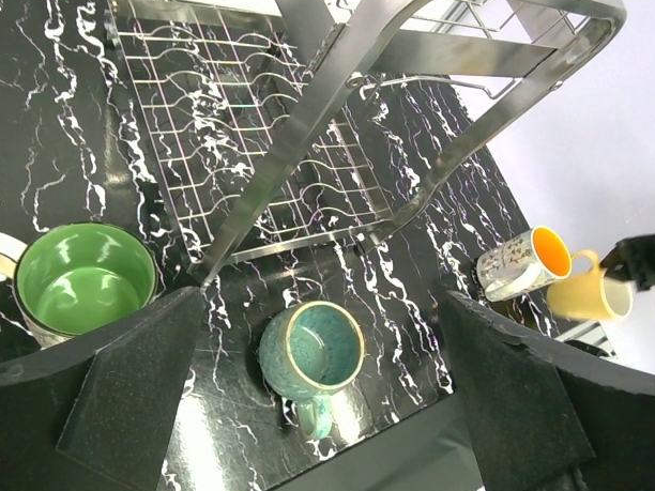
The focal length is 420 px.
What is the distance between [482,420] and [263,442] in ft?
1.278

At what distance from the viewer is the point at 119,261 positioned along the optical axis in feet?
1.335

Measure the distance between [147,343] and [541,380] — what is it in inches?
3.53

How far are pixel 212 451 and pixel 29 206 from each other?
12.56 inches

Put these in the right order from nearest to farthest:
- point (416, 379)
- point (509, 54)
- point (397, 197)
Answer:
1. point (509, 54)
2. point (416, 379)
3. point (397, 197)

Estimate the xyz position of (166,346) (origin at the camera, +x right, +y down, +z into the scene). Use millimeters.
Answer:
(-45, 28, 116)

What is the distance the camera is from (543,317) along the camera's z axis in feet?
2.466

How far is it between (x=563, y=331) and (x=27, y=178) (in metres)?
0.854

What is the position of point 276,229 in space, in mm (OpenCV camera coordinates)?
(-69, -22, 564)

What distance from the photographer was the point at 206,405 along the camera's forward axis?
1.427 ft

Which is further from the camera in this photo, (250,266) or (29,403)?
(250,266)

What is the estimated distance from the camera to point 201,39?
64.1 cm

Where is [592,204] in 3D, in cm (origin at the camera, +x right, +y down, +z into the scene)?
(50.8, -7.8, 79.5)

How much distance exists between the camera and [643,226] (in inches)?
28.78

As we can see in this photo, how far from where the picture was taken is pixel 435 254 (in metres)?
0.686

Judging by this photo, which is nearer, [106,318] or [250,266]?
[106,318]

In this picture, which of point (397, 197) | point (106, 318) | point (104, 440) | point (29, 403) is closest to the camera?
point (29, 403)

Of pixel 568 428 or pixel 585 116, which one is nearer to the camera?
pixel 568 428

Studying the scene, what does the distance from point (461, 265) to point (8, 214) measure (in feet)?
2.053

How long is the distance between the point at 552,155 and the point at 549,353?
878mm

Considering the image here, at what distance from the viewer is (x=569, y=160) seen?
814mm

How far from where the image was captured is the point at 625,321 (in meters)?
0.784

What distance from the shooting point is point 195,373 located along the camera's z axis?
443 mm
